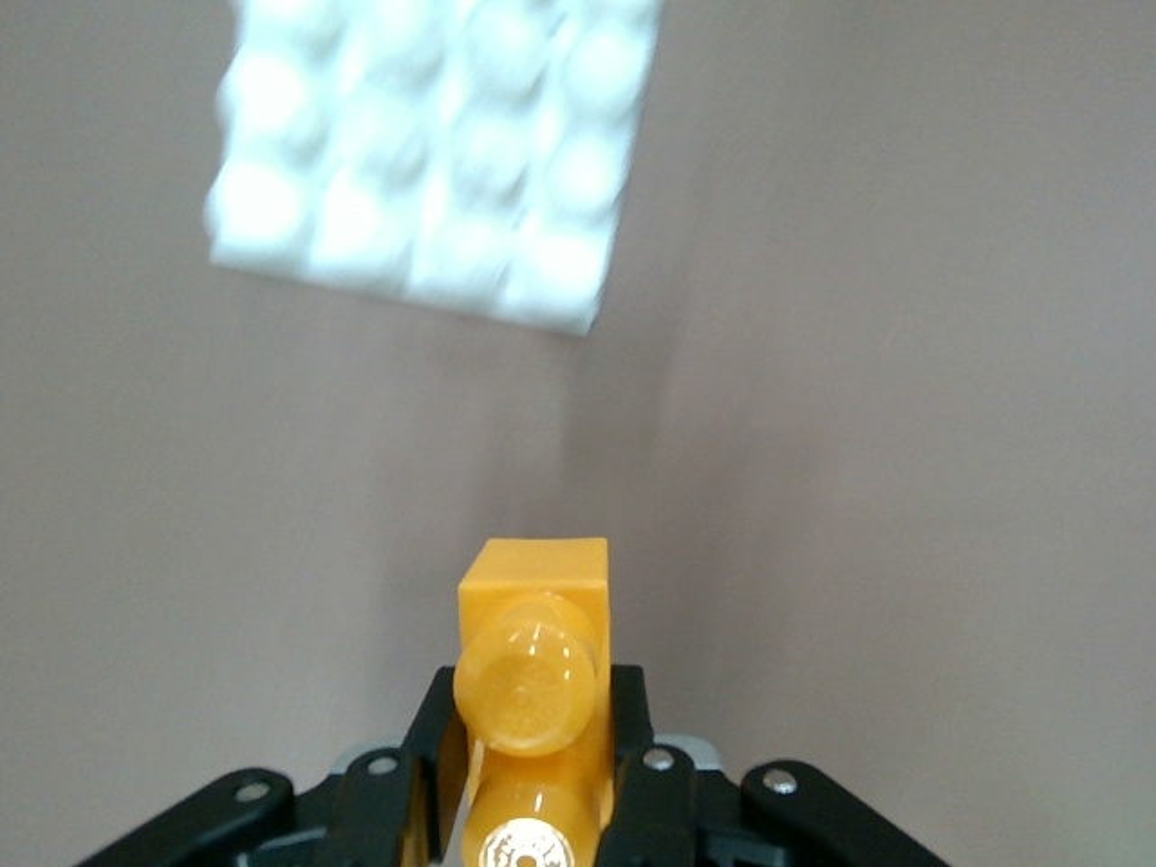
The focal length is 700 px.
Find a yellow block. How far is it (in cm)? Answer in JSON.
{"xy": [531, 678], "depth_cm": 12.5}
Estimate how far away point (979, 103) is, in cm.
25.8
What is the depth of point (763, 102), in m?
0.25
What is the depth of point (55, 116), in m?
0.22
